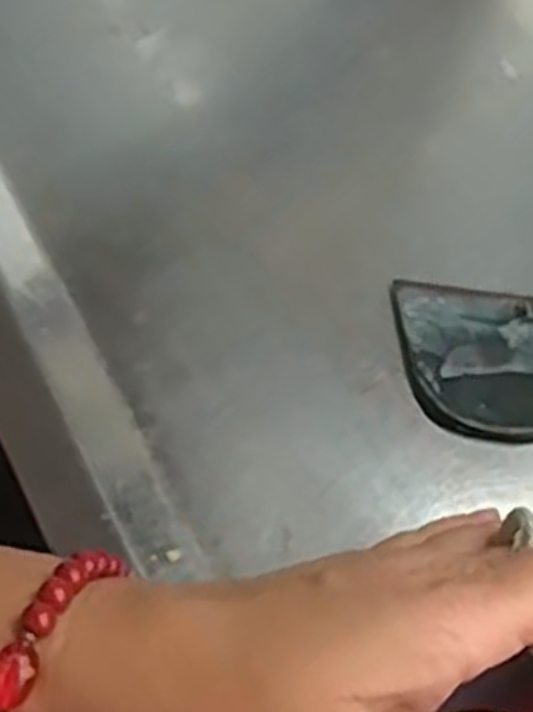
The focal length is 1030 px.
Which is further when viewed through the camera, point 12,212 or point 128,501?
point 12,212

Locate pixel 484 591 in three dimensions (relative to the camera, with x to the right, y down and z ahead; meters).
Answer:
(0.048, 0.052, 0.226)

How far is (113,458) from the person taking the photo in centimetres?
36.5

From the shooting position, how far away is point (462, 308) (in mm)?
389

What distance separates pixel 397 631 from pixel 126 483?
6.39 inches

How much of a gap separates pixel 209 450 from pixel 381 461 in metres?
0.061

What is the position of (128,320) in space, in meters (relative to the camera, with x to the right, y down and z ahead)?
(-0.052, -0.013, 0.395)

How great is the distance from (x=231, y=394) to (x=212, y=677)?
17.5 centimetres

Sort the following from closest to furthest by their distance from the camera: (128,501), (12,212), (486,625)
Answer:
1. (486,625)
2. (128,501)
3. (12,212)

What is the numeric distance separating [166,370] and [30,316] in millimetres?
55

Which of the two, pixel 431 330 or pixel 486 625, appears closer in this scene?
pixel 486 625

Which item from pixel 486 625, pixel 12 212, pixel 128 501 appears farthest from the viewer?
pixel 12 212

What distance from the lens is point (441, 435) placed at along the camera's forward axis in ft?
1.214

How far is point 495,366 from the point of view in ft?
1.234

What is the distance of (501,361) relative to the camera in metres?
0.377

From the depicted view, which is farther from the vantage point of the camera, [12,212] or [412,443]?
[12,212]

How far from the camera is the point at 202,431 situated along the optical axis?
0.373 metres

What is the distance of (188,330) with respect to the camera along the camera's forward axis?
1.293ft

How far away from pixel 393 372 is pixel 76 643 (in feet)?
0.604

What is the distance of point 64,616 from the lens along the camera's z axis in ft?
0.771

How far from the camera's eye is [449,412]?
369mm

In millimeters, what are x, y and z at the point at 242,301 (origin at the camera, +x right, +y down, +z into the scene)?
(-9, -21, 399)

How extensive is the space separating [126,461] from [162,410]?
2.4 centimetres
